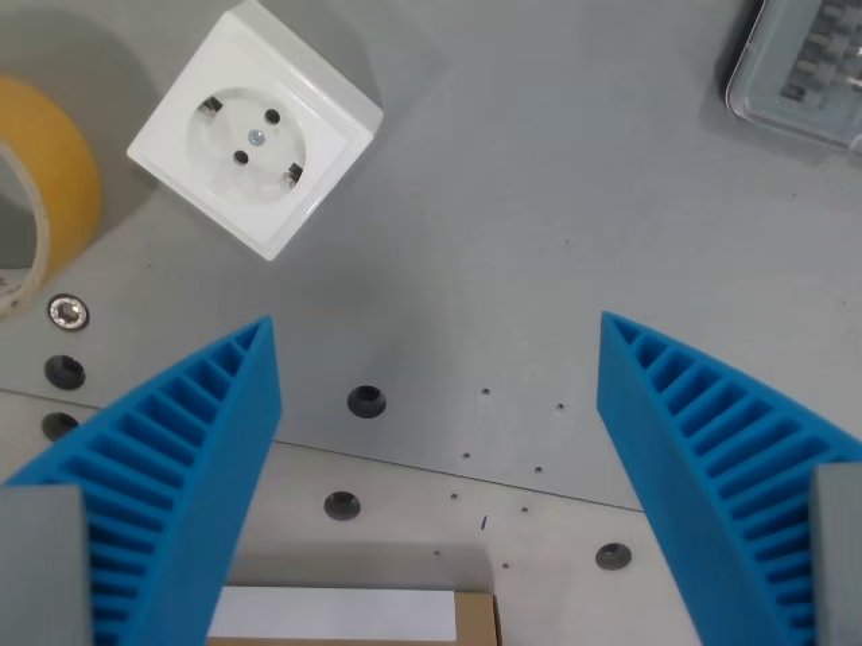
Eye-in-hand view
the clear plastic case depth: 299 mm
